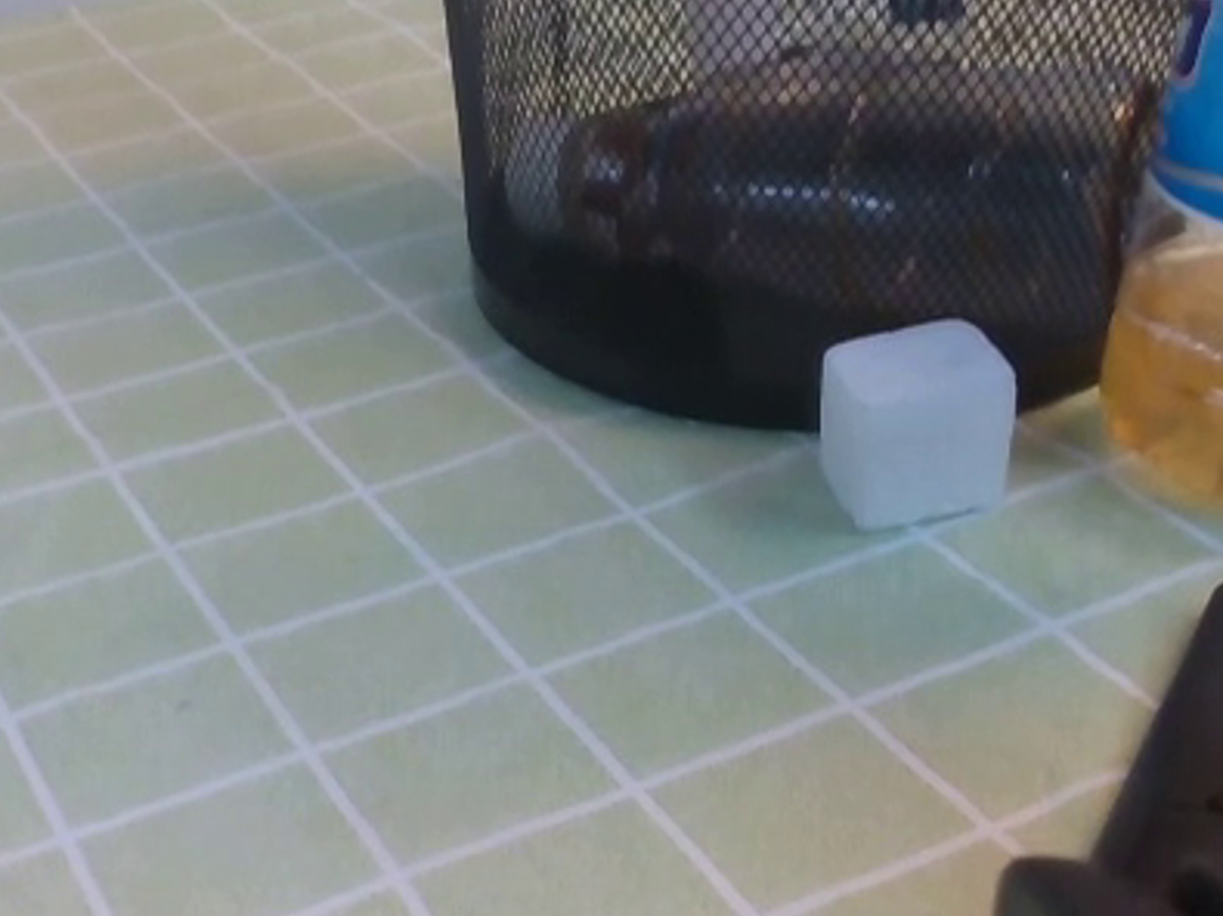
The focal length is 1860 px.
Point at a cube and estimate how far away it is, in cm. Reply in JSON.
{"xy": [918, 422], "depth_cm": 37.9}
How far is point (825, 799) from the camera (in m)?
0.332
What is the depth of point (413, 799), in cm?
34.0
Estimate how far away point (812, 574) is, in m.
0.387
